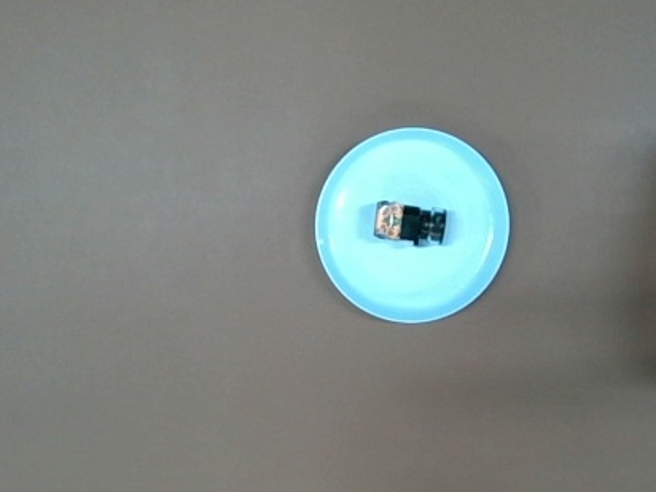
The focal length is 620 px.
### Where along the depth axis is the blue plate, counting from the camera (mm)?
597 mm

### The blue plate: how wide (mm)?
186 mm

